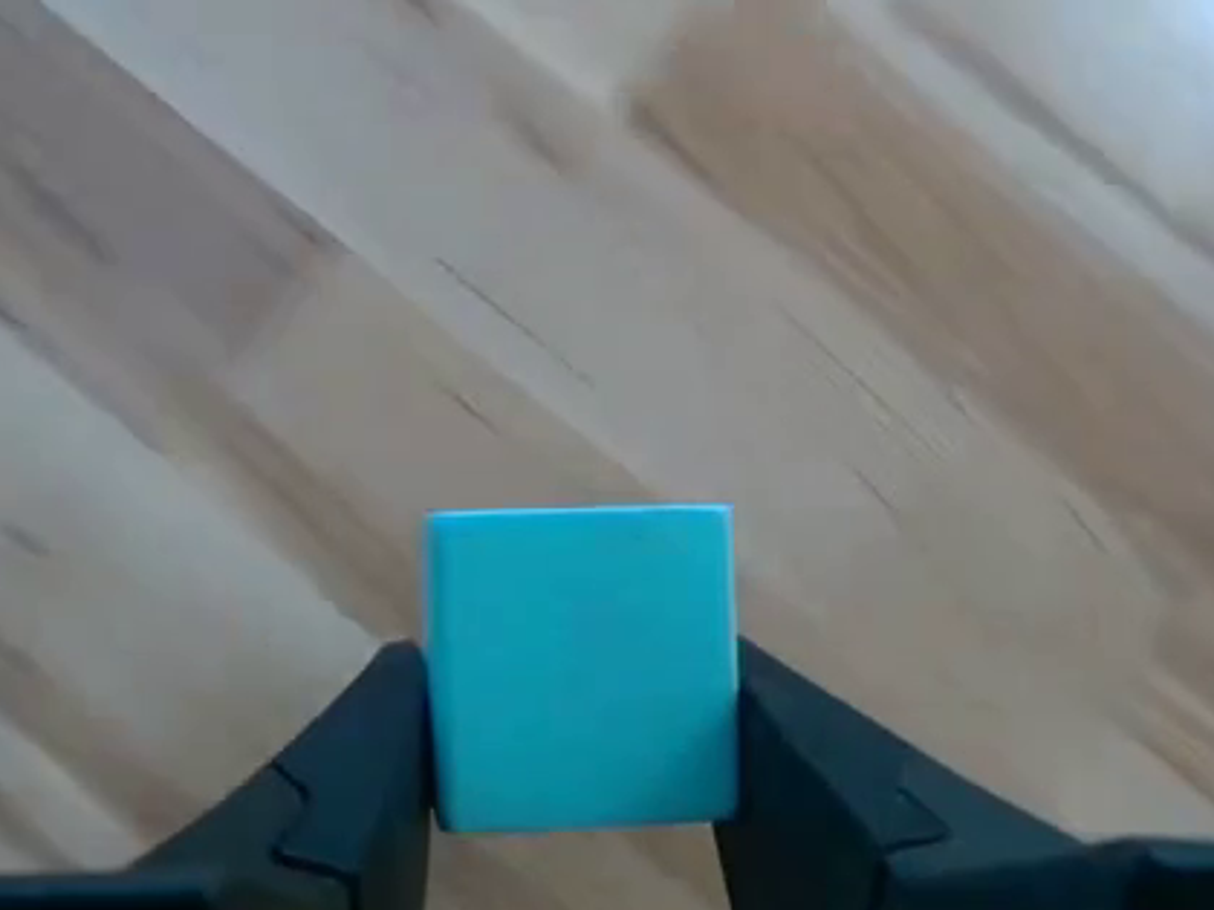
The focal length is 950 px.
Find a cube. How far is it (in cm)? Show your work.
Position in the image: (582, 625)
Opposite edges: (576, 509), (590, 827)
Size in pixels = √((590 − 576)² + (827 − 509)²) = 318 px
Physical size ≈ 3.1 cm
Depth = focal length × physical size ÷ size in pixels = 950 × 3.1 ÷ 318 = 9.3 cm
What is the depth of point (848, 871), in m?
0.066
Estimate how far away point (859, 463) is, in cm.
14.9
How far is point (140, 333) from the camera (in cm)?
14.8
